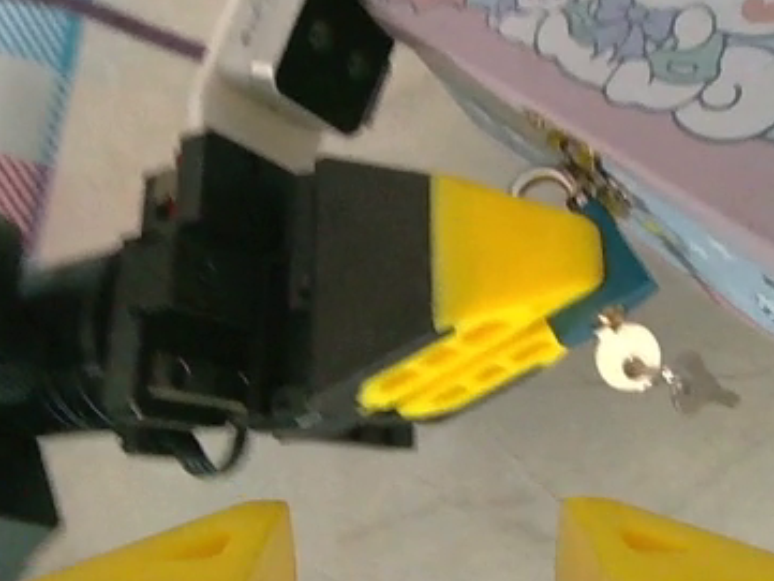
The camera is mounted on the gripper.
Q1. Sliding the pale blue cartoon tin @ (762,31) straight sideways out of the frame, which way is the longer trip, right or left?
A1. left

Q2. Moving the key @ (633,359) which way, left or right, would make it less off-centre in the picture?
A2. left

